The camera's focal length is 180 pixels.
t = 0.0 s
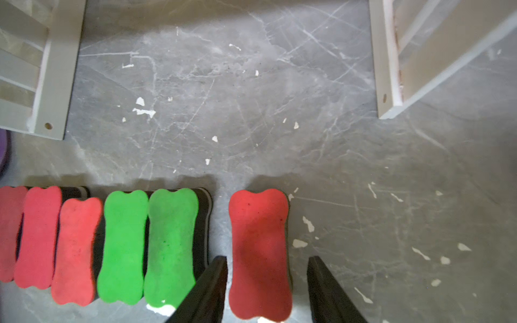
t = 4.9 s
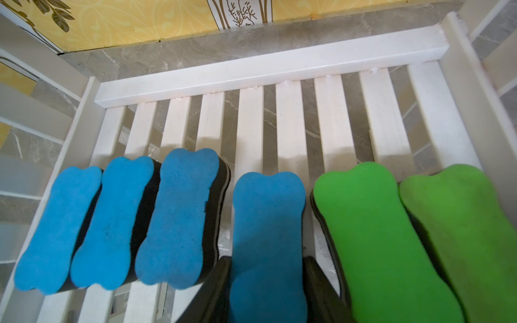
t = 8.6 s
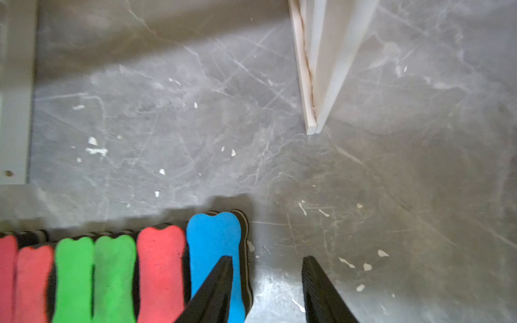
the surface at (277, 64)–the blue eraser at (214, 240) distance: 13.4 centimetres
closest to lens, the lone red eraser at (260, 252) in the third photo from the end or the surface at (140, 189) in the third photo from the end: The lone red eraser at (260, 252) in the third photo from the end
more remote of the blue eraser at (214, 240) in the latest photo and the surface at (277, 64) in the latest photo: The surface at (277, 64) in the latest photo
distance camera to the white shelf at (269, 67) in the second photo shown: 14.2 centimetres
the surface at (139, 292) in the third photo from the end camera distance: 12.1 centimetres
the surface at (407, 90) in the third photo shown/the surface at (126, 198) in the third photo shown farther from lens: The surface at (126, 198) in the third photo shown
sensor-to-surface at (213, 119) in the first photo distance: 14.9 centimetres
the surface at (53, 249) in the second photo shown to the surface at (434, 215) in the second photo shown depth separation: 2.8 centimetres
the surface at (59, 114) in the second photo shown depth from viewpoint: 14.2 centimetres
